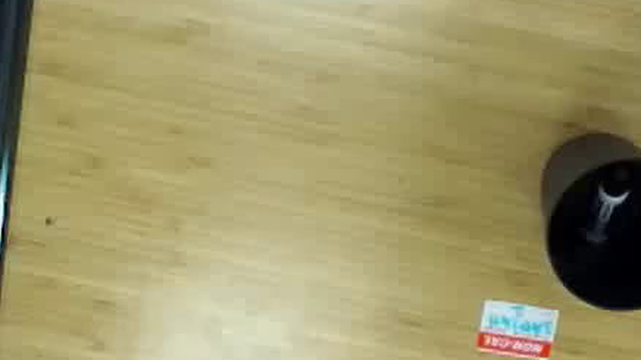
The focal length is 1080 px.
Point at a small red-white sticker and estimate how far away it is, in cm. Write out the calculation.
Location: (518, 324)
Endpoints: (480, 325), (554, 335)
Span in the image = √((554 - 480)² + (335 - 325)²) = 75 px
Actual span ≈ 5.2 cm
Distance = focal length · actual span / span in the image = 1080 · 5.2 / 75 = 74.9 cm
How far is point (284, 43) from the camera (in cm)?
69.9
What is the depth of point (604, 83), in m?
0.69
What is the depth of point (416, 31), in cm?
69.0
